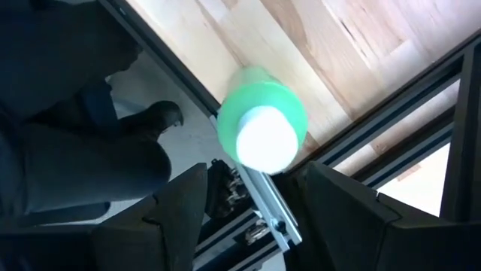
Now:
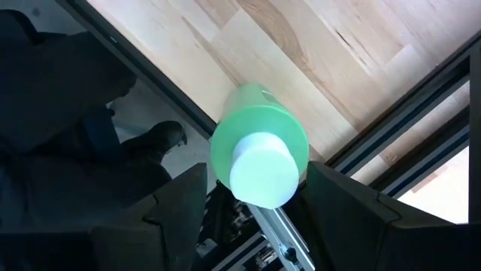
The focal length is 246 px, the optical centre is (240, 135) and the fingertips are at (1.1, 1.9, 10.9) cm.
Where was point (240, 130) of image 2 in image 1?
[246, 103]
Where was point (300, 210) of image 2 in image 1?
[292, 190]
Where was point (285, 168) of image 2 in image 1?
[287, 139]
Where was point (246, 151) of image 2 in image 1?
[252, 122]
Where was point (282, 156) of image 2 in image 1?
[285, 128]
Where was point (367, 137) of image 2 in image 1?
[360, 126]
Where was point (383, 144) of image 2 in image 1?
[374, 134]
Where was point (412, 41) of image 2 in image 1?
[412, 37]
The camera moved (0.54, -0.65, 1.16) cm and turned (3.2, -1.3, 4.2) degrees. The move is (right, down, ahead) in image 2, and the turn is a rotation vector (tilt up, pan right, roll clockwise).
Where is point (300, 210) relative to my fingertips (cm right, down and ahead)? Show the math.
Match in image 1: (292, 190)
Lens distortion: small
With the camera's turn undone = (292, 190) rotated by (-3.2, 1.3, -4.2) degrees = (303, 201)
Parallax in y = 201 − 210 = -9 px, too small to triangulate
Depth ≈ 24.9 cm
Right of the camera = (x − centre x) × depth / focal length = (300 − 240) × 24.9 / 246 = 6.1 cm
Down from the camera = (y − centre y) × depth / focal length = (210 − 135) × 24.9 / 246 = 7.6 cm
From the fingertips = (right, down, depth) − fingertips = (6.1, 7.6, 24.9) − (1.1, 1.9, 10.9) = (5.0, 5.7, 14.0) cm
Would closing now pinch that exact spot? no
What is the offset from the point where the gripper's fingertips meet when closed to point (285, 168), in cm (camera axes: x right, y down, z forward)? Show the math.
Match in image 1: (287, 139)
Lens distortion: small
With the camera's turn undone = (287, 139) rotated by (-3.2, 1.3, -4.2) degrees = (294, 149)
Parallax in y = 149 − 168 = -19 px
Pixels from centre = 149 − 135 = 14 px
Depth = (focal length × move down − pixels from centre × move ahead) / parallax = (246 × (-0.65) − 14 × 1.16) / (-19) = (-159.9 − 16.24) / (-19) = -176.14 / (-19) = 9.3 cm
Right of the camera = (x − centre x) × depth / focal length = (285 − 240) × 9.3 / 246 = 1.7 cm
Down from the camera = (y − centre y) × depth / focal length = (168 − 135) × 9.3 / 246 = 1.2 cm
From the fingertips = (right, down, depth) − fingertips = (1.7, 1.2, 9.3) − (1.1, 1.9, 10.9) = (0.6, -0.7, -1.6) cm
Would closing now pinch that exact spot? maybe
